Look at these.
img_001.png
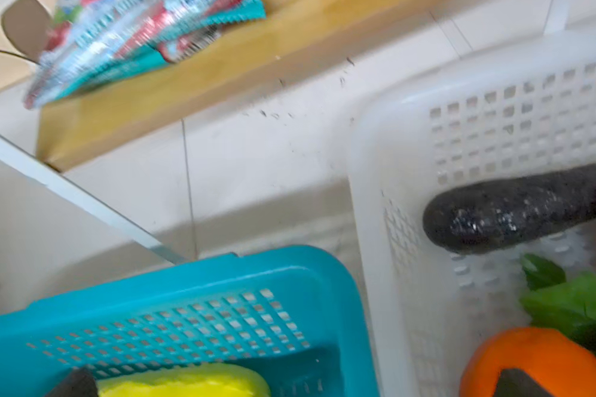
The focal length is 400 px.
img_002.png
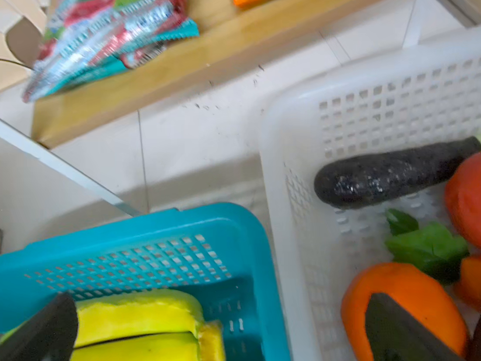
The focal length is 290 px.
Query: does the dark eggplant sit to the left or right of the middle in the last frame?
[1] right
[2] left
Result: [1]
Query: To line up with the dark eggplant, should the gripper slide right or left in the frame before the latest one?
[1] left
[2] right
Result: [2]
